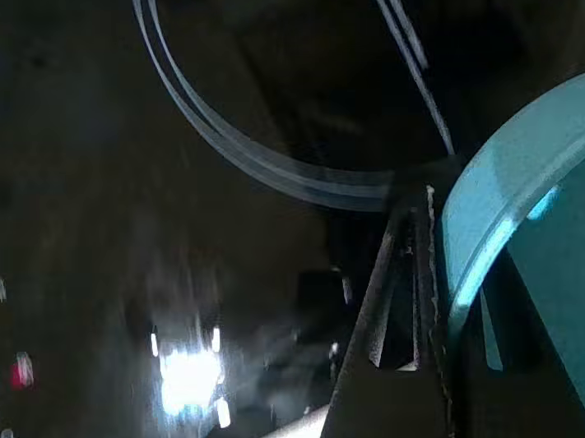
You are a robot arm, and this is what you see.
> What's the depth to the point at column 210, row 250 in mm?
around 242 millimeters
> How far does the point at column 243, row 327 lie from the point of view of this shot in mm?
around 240 millimeters
> Using depth, how far is the point at column 34, row 203 from the point at column 305, row 371 in mm?
around 137 millimeters
> What is the distance between the camera and the point at column 330, row 262 in mm?
around 236 millimeters
